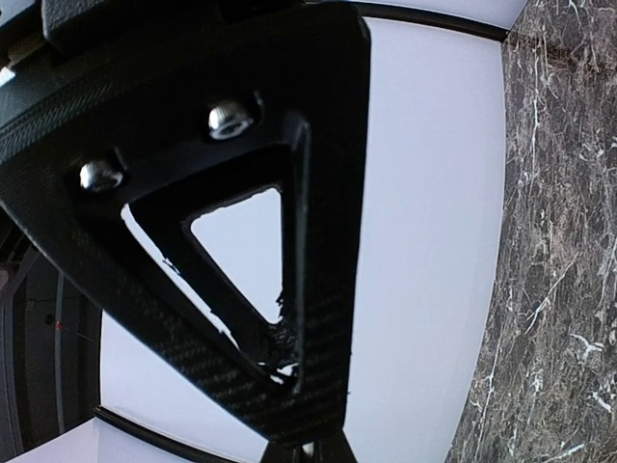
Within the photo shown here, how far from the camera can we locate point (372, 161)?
69.9cm

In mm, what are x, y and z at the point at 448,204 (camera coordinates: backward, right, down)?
(-661, 319, -62)

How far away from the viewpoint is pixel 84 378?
2.64 m

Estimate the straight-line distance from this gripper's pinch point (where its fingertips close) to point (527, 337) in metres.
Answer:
0.49

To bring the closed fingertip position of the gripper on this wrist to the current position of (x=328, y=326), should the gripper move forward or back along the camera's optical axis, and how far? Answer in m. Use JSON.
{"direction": "back", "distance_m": 0.037}

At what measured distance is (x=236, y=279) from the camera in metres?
0.73

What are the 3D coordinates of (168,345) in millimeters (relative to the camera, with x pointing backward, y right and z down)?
(-50, -22, 19)

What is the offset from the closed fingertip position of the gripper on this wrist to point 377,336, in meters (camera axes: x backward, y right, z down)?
(-0.577, 0.162, 0.166)

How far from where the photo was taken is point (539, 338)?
1.257 ft

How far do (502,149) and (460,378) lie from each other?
1.721 ft

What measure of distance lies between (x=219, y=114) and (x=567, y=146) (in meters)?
0.53

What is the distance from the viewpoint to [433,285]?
655 mm

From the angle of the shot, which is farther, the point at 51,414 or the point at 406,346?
the point at 51,414

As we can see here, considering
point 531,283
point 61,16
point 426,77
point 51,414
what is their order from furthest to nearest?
point 51,414 > point 426,77 > point 531,283 > point 61,16

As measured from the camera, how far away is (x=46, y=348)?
7.278 feet

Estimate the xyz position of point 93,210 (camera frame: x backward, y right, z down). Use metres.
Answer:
(-0.044, -0.032, -0.003)

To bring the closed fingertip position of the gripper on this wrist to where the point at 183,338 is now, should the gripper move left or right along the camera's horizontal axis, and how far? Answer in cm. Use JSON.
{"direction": "left", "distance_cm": 2.2}

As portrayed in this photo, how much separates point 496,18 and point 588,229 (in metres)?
0.64

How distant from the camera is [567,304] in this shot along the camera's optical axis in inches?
13.07

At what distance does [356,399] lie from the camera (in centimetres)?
66.6

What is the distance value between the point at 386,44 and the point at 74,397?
12.003 ft

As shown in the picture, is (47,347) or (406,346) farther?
(47,347)

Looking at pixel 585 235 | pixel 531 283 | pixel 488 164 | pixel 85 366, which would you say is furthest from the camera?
pixel 85 366

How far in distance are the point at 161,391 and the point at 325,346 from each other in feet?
2.87

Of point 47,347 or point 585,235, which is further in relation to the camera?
point 47,347

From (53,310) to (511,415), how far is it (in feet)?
10.64

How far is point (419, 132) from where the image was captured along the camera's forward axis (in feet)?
2.25
